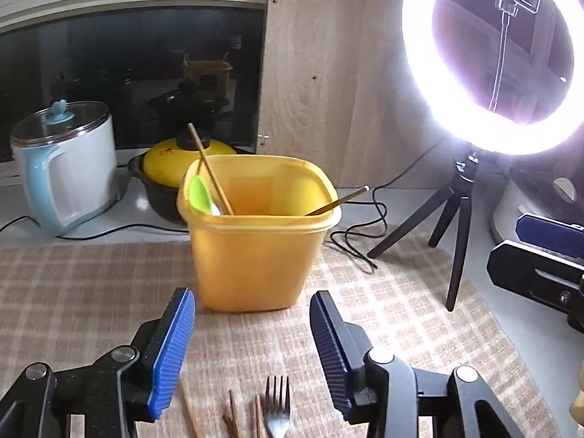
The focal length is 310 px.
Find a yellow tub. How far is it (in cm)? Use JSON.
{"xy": [255, 256], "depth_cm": 26.6}
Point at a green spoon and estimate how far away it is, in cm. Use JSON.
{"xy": [195, 196], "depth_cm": 27.1}
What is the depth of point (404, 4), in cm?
23.1
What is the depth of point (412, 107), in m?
0.513
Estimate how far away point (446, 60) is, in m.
0.243
